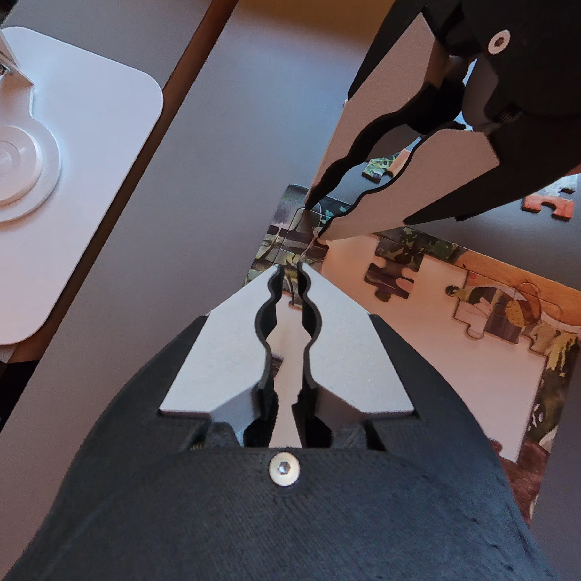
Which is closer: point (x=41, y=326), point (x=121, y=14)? That would be point (x=41, y=326).
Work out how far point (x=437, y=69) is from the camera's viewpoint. Roughly 10.5 centimeters from the viewpoint.
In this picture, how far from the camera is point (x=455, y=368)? Roughly 16.5 centimeters from the viewpoint.
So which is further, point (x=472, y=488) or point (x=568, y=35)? Point (x=568, y=35) lies farther out.
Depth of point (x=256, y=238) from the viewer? It's 18.3 centimeters away.
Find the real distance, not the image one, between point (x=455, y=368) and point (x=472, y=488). Approximately 13.5 centimeters.
